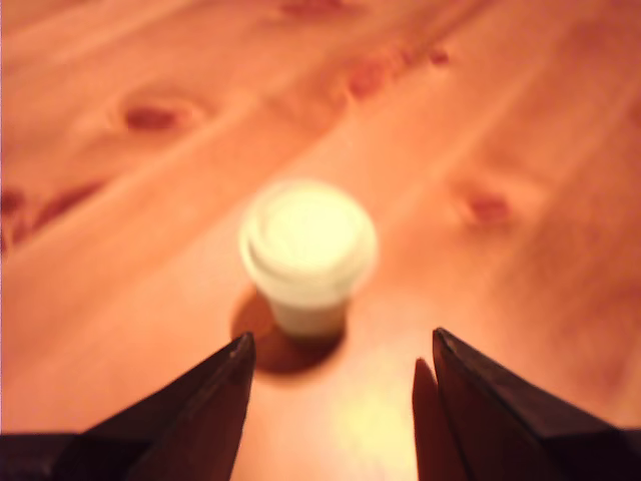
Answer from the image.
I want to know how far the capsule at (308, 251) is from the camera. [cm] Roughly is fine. 11 cm.
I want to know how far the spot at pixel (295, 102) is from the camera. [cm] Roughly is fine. 22 cm.
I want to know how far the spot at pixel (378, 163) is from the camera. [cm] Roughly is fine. 19 cm.
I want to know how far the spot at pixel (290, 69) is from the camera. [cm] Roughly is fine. 23 cm.
